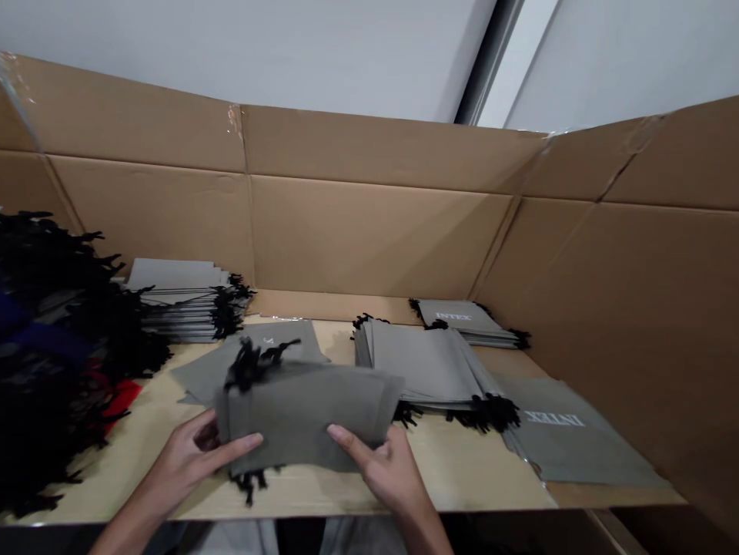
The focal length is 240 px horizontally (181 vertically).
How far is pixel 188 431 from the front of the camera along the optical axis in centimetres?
26.4

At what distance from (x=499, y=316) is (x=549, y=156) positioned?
0.531 meters

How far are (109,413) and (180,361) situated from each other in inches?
5.08

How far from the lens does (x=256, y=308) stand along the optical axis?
635mm

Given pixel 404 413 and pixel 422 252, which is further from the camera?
pixel 422 252

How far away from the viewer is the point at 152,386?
1.231 ft

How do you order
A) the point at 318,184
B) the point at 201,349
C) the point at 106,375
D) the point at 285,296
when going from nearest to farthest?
1. the point at 106,375
2. the point at 201,349
3. the point at 318,184
4. the point at 285,296

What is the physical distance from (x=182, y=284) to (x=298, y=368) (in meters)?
0.460

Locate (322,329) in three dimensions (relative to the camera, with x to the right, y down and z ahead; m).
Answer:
(-0.120, 0.174, 0.604)

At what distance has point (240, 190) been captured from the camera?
58.6 cm

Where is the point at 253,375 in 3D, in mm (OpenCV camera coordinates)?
(-126, 142, 250)

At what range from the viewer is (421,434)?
388mm

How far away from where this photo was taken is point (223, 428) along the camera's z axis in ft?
0.821

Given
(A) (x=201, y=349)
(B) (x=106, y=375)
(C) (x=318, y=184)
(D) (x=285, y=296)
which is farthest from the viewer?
(D) (x=285, y=296)

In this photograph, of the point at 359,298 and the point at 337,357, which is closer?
the point at 337,357

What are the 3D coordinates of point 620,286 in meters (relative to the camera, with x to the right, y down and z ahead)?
(0.440, 0.021, 0.488)

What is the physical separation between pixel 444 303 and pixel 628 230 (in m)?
0.428

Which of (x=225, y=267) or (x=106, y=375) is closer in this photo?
(x=106, y=375)

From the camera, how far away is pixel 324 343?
55.2 cm

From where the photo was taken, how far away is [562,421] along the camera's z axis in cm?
45.0

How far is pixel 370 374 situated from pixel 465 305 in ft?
1.885

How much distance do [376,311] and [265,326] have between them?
1.040 feet

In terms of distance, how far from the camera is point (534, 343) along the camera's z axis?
61.7 centimetres
